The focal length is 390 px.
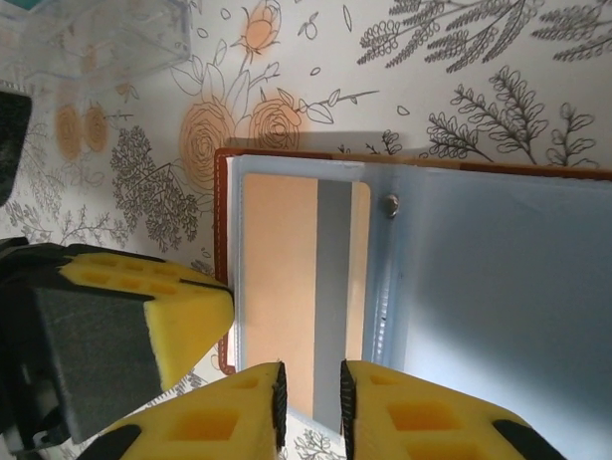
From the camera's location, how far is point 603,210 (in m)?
0.085

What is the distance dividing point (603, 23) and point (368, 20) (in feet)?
0.198

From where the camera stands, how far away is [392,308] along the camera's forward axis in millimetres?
117

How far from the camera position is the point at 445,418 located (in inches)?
2.64

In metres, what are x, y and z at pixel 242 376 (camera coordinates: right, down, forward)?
(-0.013, 0.031, 0.081)

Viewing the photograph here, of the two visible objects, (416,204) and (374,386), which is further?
(416,204)

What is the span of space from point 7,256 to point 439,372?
15.4 cm

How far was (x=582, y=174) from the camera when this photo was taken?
3.56 inches

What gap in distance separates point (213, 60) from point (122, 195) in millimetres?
106

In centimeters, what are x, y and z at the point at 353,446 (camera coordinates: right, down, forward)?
(1.0, 4.4, 7.8)

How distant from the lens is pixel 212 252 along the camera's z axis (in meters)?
0.182

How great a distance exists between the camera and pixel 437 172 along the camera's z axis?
0.350ft

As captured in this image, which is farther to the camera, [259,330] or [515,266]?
[259,330]

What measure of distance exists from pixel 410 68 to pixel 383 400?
0.297 ft

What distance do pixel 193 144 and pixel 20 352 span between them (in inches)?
4.10

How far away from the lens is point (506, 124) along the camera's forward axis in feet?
0.326

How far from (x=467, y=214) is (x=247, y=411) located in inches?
2.82

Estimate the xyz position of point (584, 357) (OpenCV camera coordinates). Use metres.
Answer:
(0.065, 0.030, 0.088)

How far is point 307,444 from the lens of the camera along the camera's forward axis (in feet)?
0.526

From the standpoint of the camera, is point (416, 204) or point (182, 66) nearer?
point (416, 204)

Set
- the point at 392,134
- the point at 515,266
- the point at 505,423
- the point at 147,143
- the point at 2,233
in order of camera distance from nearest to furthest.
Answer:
the point at 505,423 → the point at 515,266 → the point at 392,134 → the point at 147,143 → the point at 2,233

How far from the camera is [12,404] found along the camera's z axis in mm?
130

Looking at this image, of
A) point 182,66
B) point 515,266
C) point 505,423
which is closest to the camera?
point 505,423
